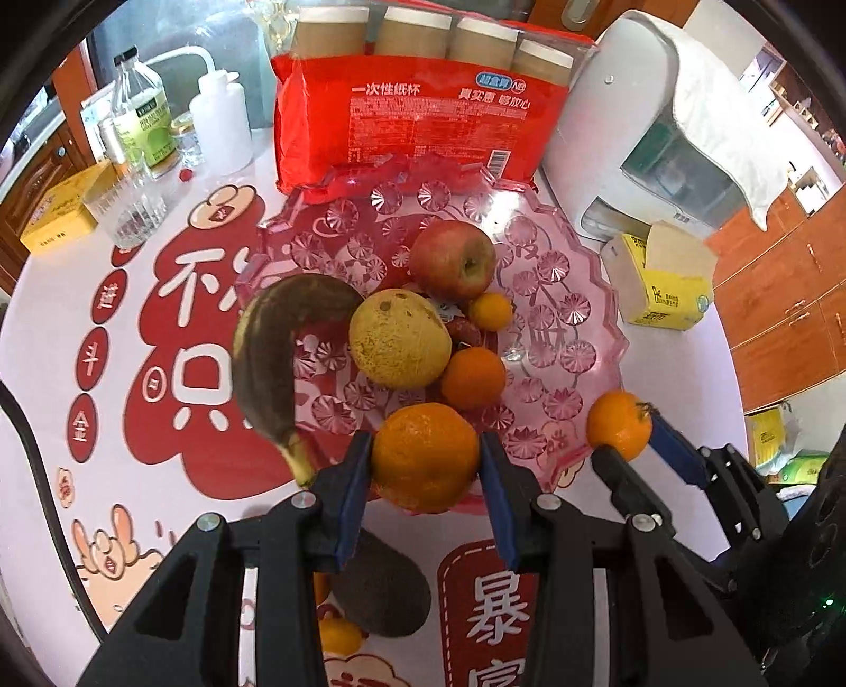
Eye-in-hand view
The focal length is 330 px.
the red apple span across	6.7 centimeters
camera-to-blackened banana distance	13.9 centimeters
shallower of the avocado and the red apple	the avocado
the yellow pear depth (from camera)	17.7 centimeters
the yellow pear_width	5.6 centimeters
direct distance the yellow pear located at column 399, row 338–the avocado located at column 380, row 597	14.8 centimeters
